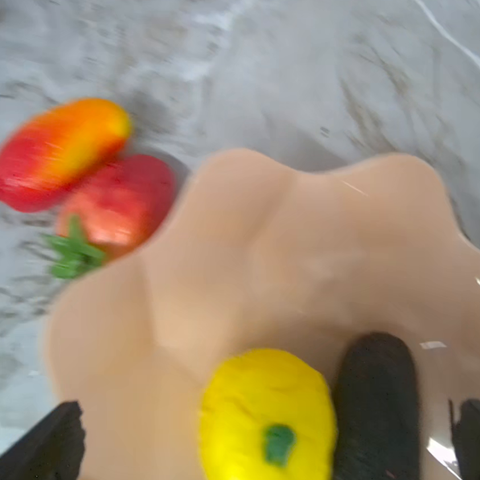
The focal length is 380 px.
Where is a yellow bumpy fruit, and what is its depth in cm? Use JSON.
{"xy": [265, 411], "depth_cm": 16.4}
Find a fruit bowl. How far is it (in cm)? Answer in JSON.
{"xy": [284, 259], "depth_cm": 22.1}
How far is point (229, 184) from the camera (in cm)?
19.4
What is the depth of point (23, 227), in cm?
23.6
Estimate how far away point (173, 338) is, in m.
0.203
